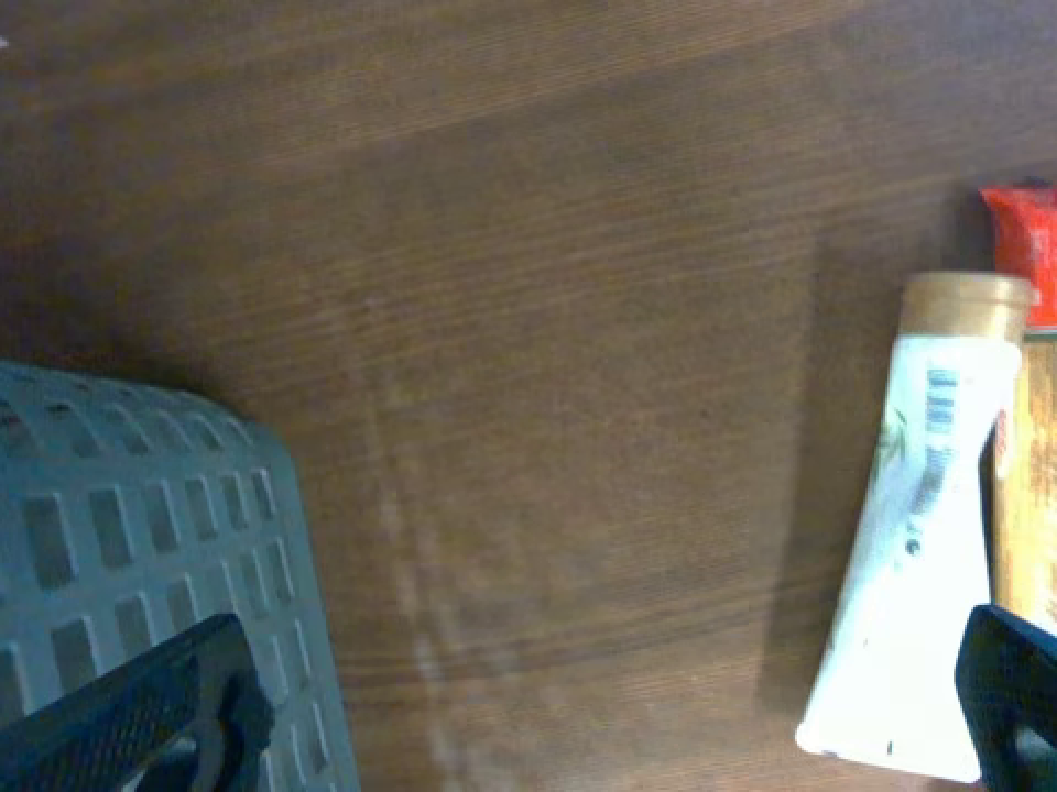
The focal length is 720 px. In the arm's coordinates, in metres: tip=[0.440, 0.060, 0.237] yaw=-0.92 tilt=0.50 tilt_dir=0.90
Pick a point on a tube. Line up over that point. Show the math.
Tube: pixel (884, 718)
Spot straight below the gripper: (675, 482)
Gap right in the image ≈ 0.092 m
Gap up in the image ≈ -0.098 m
Image right, in the arm's axes = (cos(yaw), sin(yaw)) = (cos(-0.92), sin(-0.92)) = (0.606, -0.796)
Image up, in the arm's axes = (-sin(yaw), cos(yaw)) = (0.796, 0.606)
Move = gap right × image right + gap up × image up = 0.092 × (0.606, -0.796) + (-0.098) × (0.796, 0.606) = (-0.022, -0.133) m
Goal = tip + move = (0.440, 0.060) + (-0.022, -0.133) = (0.418, -0.073) m
Distance to move = √((-0.022)² + (-0.133)²) = 0.135 m
Lined up to begin with (within 0.02 m)? 0.135 ≥ 0.02, so no
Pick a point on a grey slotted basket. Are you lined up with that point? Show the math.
Grey slotted basket: pixel (106, 515)
Spot straight below the gripper: (675, 482)
Gap right in the image ≈ -0.169 m
Gap up in the image ≈ -0.002 m
Image right, in the arm's axes = (cos(yaw), sin(yaw)) = (cos(-0.92), sin(-0.92)) = (0.606, -0.796)
Image up, in the arm's axes = (-sin(yaw), cos(yaw)) = (0.796, 0.606)
Move = gap right × image right + gap up × image up = -0.169 × (0.606, -0.796) + (-0.002) × (0.796, 0.606) = (-0.104, 0.133) m
Goal = tip + move = (0.440, 0.060) + (-0.104, 0.133) = (0.336, 0.193) m
Distance to move = √((-0.104)² + 0.133²) = 0.169 m
Lined up (within 0.02 m)? 0.169 ≥ 0.02, so no
